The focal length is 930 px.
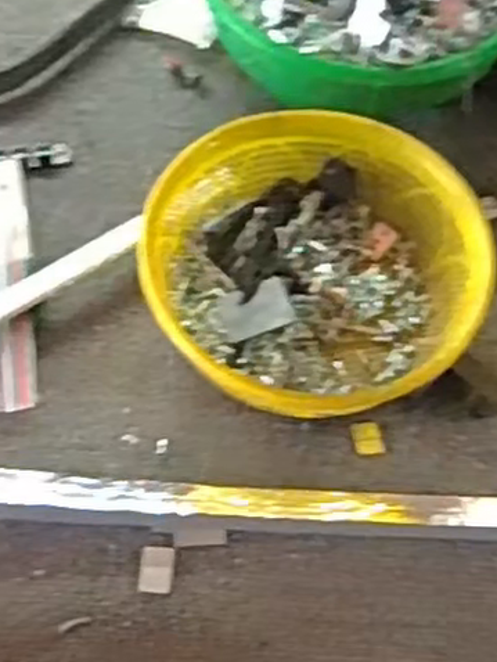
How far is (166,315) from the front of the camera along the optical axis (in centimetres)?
51.4

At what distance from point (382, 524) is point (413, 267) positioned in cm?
16.7

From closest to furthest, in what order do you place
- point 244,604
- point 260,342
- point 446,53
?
point 244,604 < point 260,342 < point 446,53

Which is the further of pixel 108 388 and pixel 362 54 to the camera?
pixel 362 54

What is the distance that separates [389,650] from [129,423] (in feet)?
0.646

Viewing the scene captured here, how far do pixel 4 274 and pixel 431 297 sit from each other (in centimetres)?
26.3

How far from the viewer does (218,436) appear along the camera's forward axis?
0.542 m

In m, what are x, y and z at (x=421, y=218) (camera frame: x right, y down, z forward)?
(0.104, -0.065, 0.590)

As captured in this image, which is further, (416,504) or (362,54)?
(362,54)

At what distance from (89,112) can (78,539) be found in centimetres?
32.2

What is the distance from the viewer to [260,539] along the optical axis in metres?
0.506

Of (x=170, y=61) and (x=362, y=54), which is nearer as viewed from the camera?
(x=362, y=54)

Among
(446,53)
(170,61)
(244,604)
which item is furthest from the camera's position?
(170,61)

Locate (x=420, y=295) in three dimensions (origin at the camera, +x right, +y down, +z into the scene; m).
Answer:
(0.104, -0.019, 0.587)

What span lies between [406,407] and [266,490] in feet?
0.335

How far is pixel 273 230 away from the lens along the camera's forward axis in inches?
22.69

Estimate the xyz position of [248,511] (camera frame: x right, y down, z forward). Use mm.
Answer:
(0, 101, 509)

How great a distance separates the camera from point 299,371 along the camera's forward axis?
1.761ft

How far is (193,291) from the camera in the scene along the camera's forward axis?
1.848ft

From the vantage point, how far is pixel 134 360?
56.7cm

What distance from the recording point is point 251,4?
648mm

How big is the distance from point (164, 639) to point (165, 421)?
0.427 ft

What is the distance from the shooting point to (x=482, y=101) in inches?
27.26
